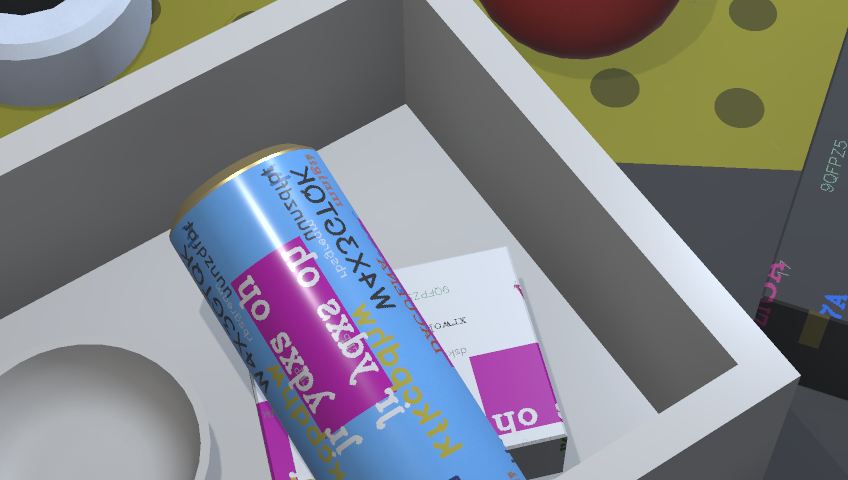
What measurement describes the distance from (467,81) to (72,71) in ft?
0.490

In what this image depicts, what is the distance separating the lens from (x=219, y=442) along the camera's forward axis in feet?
1.859

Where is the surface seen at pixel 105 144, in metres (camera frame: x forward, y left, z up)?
(0.554, 0.100, 0.030)

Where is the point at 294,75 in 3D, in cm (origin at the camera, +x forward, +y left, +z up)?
(58.6, 4.3, 5.5)

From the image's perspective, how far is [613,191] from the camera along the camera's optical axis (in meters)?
0.531

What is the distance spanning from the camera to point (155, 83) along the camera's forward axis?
55.4cm

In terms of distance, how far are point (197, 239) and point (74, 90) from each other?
0.138 meters

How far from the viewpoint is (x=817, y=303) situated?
0.543 meters

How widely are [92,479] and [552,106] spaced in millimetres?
186

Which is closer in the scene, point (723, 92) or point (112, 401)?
point (112, 401)

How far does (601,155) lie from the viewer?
1.765 ft

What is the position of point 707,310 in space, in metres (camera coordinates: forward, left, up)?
(0.509, -0.082, -0.020)

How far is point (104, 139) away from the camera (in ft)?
1.811

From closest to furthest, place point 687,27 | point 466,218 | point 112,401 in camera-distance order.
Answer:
point 112,401
point 466,218
point 687,27

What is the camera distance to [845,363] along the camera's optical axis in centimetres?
55.8

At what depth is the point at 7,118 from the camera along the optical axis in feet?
2.101

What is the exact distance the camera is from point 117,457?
0.560 meters

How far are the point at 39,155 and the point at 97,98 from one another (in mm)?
27

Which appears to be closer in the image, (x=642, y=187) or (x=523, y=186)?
(x=523, y=186)

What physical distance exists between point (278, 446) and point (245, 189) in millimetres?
80

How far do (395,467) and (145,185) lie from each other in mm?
144

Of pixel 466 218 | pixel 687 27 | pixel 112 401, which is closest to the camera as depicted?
pixel 112 401

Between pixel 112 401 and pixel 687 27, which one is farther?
pixel 687 27
